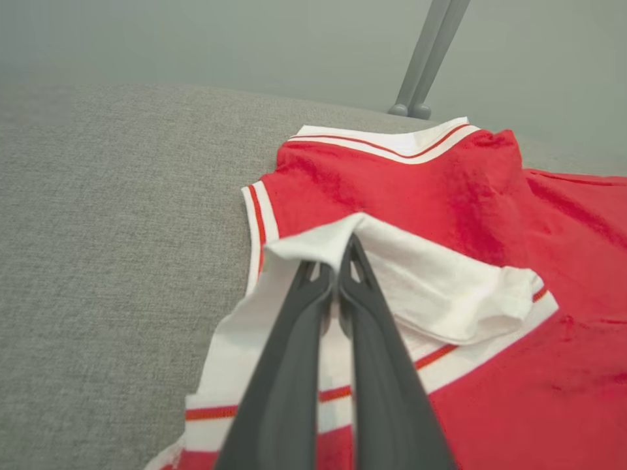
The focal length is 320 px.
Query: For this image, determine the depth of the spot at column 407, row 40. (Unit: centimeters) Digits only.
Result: 52.1
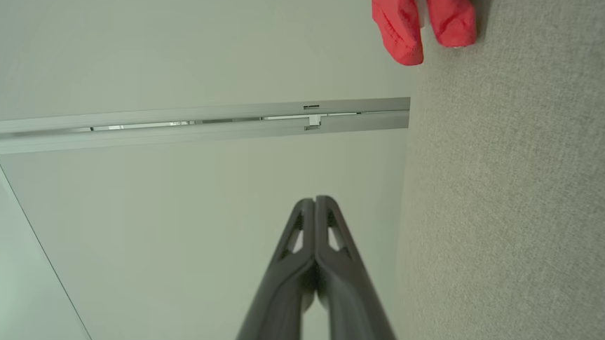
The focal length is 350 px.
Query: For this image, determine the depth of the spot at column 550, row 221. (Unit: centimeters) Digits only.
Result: 16.0
